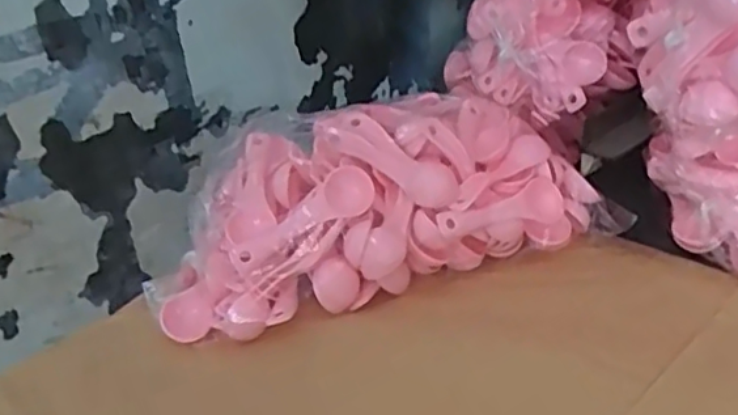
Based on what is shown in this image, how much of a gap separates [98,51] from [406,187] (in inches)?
24.79

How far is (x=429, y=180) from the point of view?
0.537 m

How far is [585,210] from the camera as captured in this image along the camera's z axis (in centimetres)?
59.3

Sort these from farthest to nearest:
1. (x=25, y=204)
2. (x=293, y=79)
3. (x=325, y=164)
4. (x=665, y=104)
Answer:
(x=293, y=79) → (x=25, y=204) → (x=325, y=164) → (x=665, y=104)

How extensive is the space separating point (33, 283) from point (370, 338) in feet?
2.268

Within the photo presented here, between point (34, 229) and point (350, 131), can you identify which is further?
point (34, 229)

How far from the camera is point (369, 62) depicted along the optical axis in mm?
1357

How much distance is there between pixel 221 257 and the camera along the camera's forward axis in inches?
20.68

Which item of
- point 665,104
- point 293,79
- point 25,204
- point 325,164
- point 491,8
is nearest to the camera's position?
point 665,104

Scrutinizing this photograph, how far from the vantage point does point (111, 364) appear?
505mm

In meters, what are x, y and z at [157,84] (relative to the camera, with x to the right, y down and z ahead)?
(-0.307, -0.179, 1.065)

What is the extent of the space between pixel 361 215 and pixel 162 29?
25.61 inches

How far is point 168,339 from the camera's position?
0.516m

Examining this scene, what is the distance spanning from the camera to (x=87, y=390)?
1.591 ft

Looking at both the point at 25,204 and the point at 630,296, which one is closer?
the point at 630,296

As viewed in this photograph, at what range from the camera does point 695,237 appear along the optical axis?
21.99 inches

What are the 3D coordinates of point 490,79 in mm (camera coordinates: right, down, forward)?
(110, -116, 668)

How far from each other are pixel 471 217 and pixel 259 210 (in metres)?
0.155

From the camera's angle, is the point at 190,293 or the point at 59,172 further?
the point at 59,172

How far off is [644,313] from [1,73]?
2.626ft

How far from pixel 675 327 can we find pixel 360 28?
94.0 centimetres

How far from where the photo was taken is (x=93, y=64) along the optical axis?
0.983m

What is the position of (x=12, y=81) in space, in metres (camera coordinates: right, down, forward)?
(-0.453, -0.159, 0.927)
